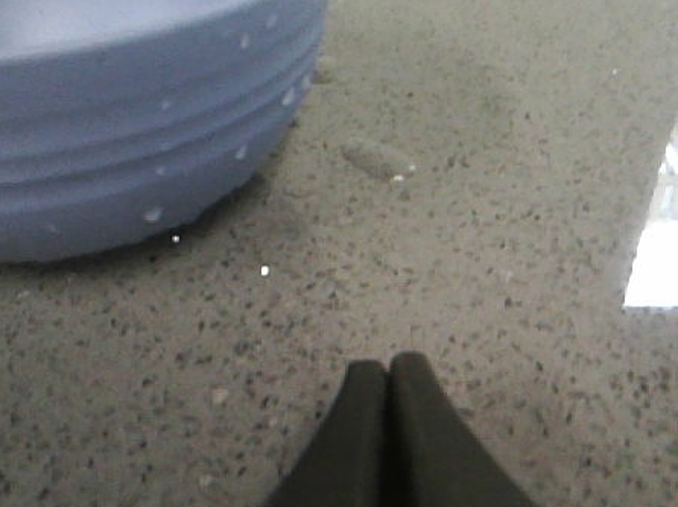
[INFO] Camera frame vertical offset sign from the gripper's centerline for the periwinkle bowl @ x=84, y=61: Up.
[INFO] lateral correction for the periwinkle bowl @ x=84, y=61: Left.
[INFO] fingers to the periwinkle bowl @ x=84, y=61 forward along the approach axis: 2.2 cm.
